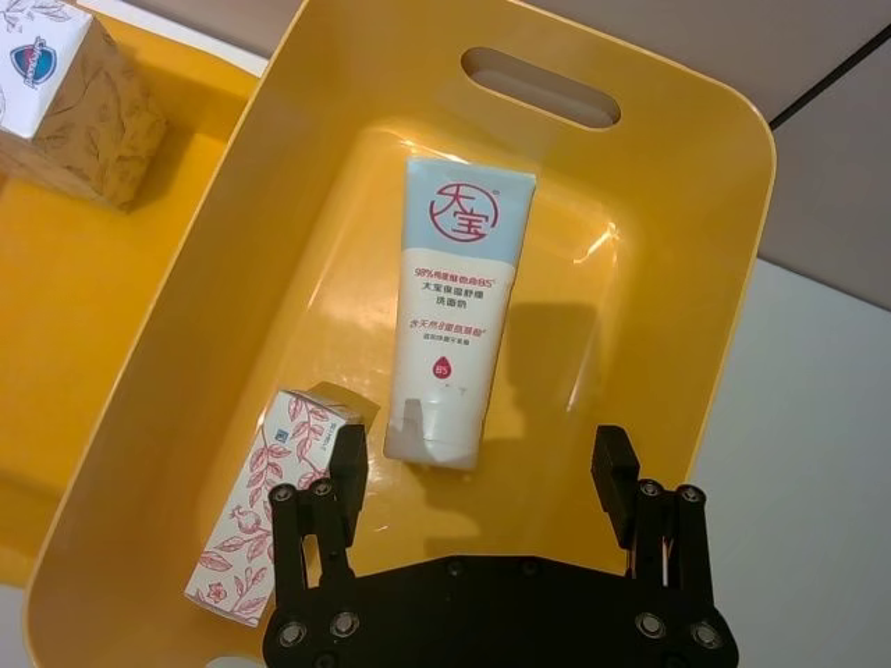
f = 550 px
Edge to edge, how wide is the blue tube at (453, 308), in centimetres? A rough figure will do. ~5 cm
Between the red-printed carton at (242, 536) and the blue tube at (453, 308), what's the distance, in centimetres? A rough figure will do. ~13 cm
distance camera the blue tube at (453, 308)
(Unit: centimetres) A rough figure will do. ~25 cm
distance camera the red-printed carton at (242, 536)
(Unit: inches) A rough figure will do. ~9 in
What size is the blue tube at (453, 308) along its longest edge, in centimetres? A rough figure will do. ~14 cm
